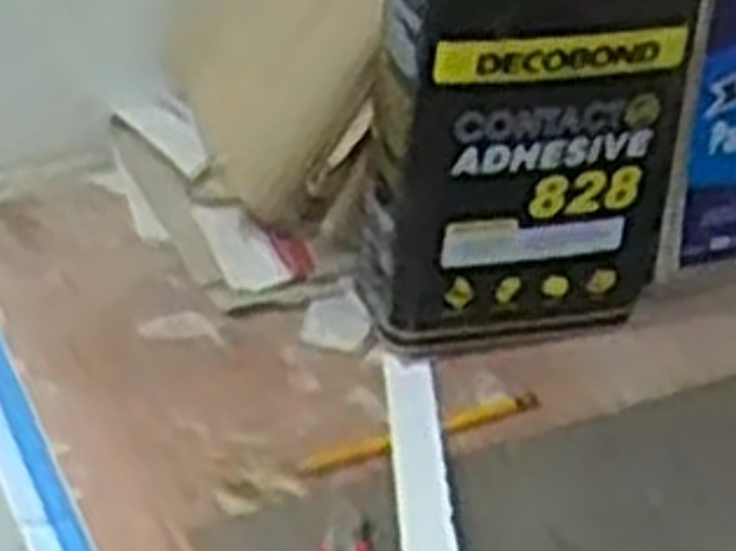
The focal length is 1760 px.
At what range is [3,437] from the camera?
3.607ft

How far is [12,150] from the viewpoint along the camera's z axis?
4.169 feet

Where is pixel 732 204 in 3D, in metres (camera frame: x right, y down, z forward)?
(0.235, -0.046, 1.128)

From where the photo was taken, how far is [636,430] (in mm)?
999

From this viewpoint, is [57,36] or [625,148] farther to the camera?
[57,36]

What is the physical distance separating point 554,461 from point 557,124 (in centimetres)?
19.6

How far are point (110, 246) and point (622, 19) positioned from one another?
38.4cm

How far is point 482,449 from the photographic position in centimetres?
100.7

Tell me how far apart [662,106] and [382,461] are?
0.890ft

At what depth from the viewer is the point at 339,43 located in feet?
3.569

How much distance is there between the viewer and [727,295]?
114.4 centimetres

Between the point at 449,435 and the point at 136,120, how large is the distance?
37.2 cm

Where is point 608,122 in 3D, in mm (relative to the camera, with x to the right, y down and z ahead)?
(141, -90, 1036)

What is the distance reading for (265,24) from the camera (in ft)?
3.672

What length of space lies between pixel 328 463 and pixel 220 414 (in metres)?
0.090

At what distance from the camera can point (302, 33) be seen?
1.106 meters

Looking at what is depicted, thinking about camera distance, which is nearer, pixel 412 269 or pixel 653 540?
pixel 653 540

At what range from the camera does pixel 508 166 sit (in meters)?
1.031

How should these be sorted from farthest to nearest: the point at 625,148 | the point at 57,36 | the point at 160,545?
1. the point at 57,36
2. the point at 625,148
3. the point at 160,545

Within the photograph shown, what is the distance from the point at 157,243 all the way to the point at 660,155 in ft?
1.130

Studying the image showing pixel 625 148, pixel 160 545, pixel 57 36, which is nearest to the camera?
pixel 160 545

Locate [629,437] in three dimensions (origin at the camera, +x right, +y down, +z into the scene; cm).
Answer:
(14.9, 9.3, 99.8)

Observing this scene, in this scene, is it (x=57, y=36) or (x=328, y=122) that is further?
(x=57, y=36)
